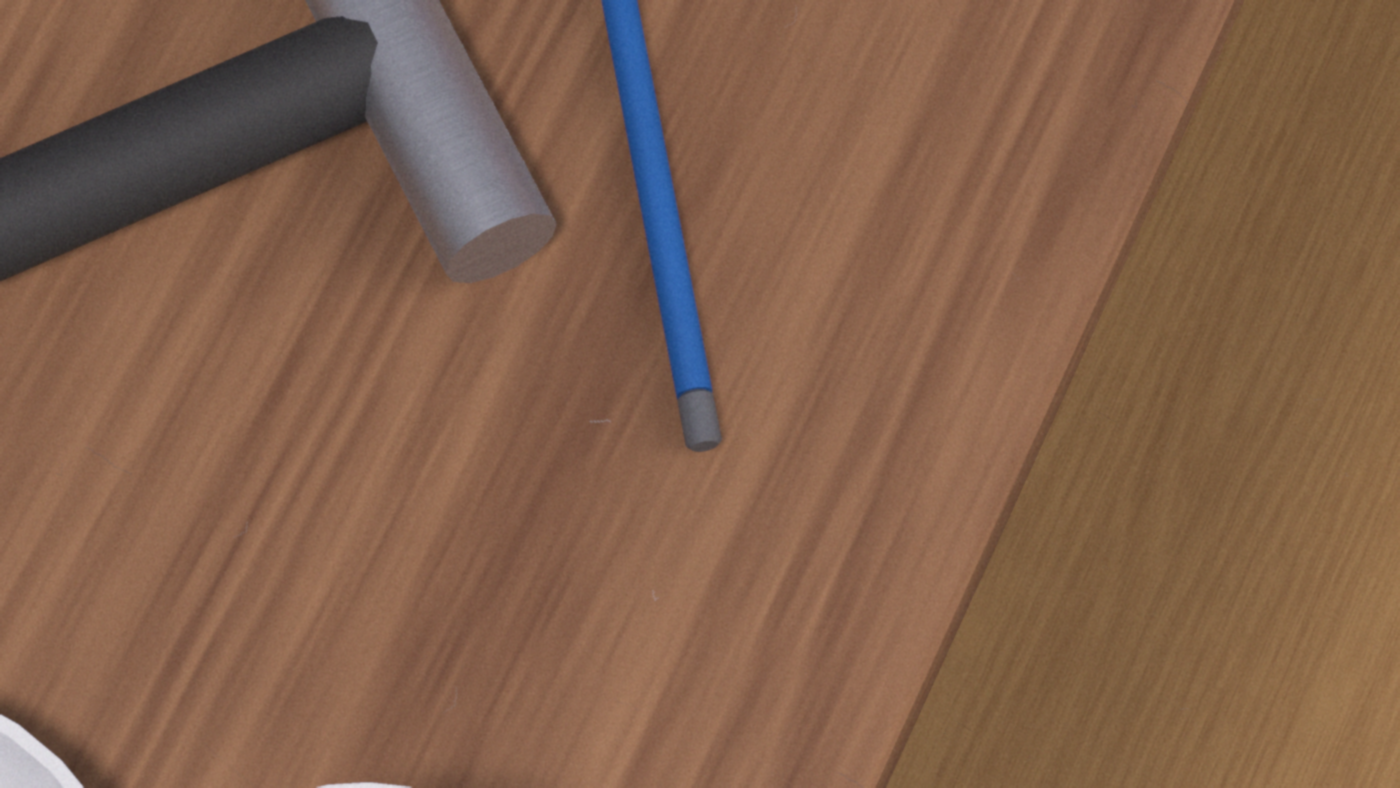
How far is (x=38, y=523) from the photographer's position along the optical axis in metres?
0.975

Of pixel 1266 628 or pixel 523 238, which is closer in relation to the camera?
pixel 523 238

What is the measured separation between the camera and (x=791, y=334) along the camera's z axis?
99.3 centimetres

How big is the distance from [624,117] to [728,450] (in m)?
0.082

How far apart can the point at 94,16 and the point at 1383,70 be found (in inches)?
43.39

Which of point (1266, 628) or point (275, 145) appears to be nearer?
point (275, 145)

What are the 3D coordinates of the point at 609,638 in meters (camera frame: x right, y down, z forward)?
(-0.020, 0.053, 0.966)

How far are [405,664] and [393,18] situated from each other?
145mm

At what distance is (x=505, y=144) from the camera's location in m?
0.987

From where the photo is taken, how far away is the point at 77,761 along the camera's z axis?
0.955m

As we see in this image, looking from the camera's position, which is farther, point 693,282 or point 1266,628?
point 1266,628

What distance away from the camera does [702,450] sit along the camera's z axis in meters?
0.981

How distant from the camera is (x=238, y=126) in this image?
986 millimetres

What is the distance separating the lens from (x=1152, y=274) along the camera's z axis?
198.8 cm

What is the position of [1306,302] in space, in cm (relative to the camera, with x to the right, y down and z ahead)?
(26.9, -4.1, 198.4)

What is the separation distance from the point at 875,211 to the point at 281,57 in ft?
0.449

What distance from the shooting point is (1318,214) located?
6.562 ft

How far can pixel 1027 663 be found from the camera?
1.919 m

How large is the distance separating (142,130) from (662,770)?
18.2 cm

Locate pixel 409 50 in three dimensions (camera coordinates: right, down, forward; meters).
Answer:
(-0.064, -0.076, 0.990)

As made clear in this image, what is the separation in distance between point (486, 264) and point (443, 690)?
9.7cm
